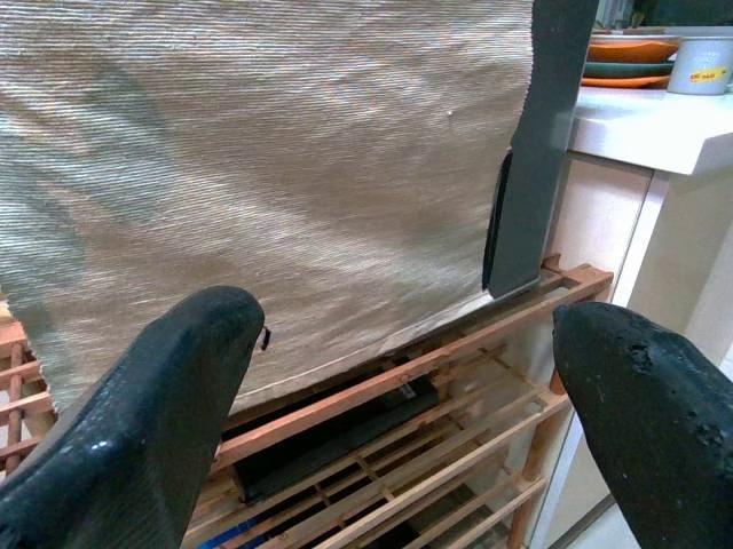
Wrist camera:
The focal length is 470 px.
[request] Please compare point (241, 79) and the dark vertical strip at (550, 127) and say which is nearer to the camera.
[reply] point (241, 79)
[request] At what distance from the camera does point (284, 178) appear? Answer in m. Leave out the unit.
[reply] 0.254
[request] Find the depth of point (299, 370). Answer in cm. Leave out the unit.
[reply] 31.5
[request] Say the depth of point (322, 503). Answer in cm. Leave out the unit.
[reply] 49.0
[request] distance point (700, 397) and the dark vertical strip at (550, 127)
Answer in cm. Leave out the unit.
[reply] 36.6
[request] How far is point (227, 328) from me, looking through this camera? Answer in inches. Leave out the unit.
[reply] 3.3
